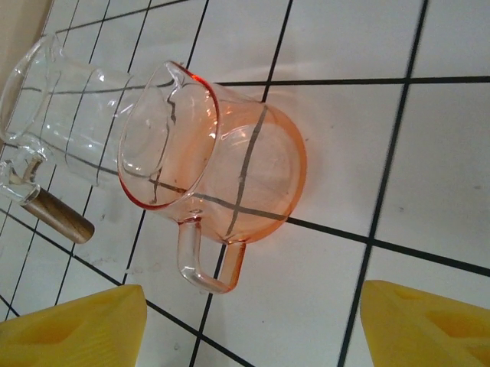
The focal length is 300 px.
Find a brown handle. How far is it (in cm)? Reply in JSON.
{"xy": [47, 206], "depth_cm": 23.8}
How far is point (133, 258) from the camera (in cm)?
28.0
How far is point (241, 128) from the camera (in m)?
0.156
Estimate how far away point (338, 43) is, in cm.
21.3
